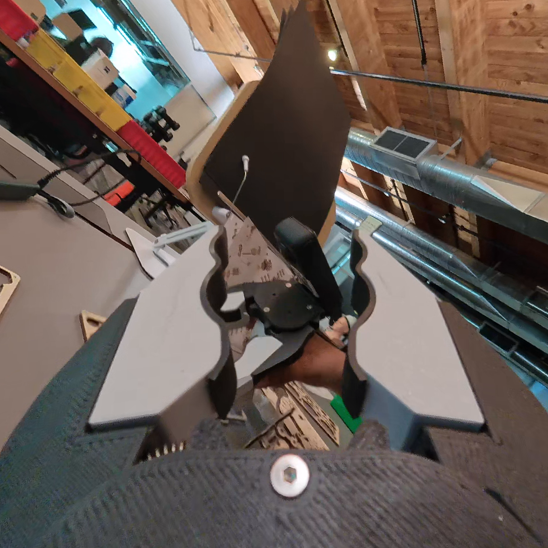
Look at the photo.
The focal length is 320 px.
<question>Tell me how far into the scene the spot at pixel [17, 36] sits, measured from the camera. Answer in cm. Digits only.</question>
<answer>125.6</answer>
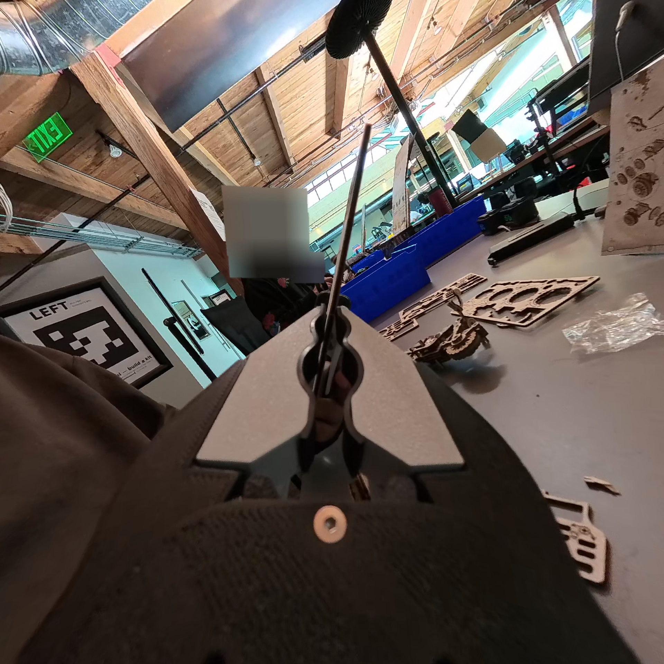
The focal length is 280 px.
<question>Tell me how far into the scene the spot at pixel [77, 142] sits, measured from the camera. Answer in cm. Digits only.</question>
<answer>294.1</answer>
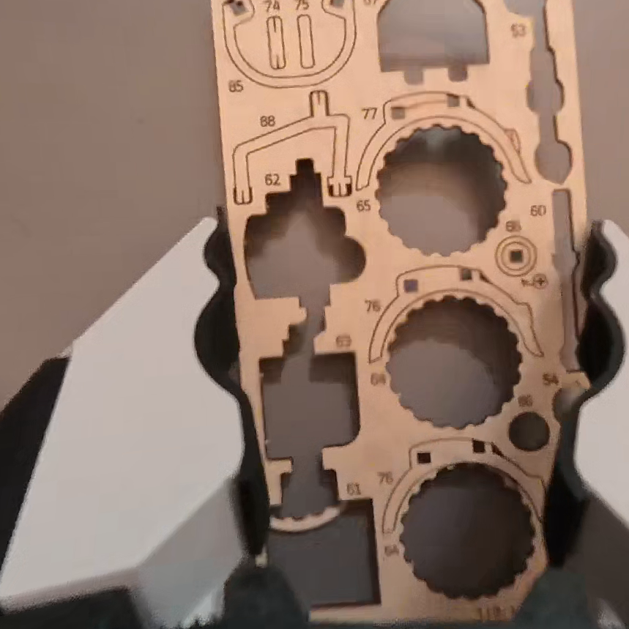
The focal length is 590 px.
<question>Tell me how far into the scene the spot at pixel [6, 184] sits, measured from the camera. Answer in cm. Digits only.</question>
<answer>17.1</answer>
